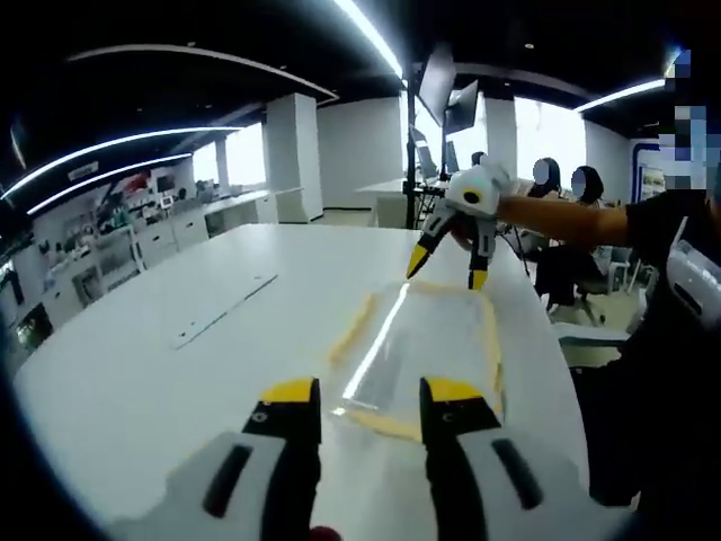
### How far away does the long flat strip located at (225,310) sit from the point where this was shot?
0.396 m or so.

### What distance is the stand located at (412,126) from the camera at?
I'd estimate 0.809 m.

### Is the separation between the point at (507,90) and the camera under 7 m?
Yes.

### What's the spatial distance between the point at (183,390) and the stand located at (412,126)?
My estimate is 1.030 m.

### Find which of the point at (188,220) and the point at (335,188) lies farther from the camera.
the point at (335,188)

### Which is farther from the spot the photo was taken from, the point at (196,410) or the point at (257,165)?
The point at (257,165), by depth.

### Give the depth of the point at (183,390) relative to the camera.
Depth: 0.214 m.

### Quick check: how far is the point at (335,188) from the long flat strip located at (225,310)?
My estimate is 5.049 m.

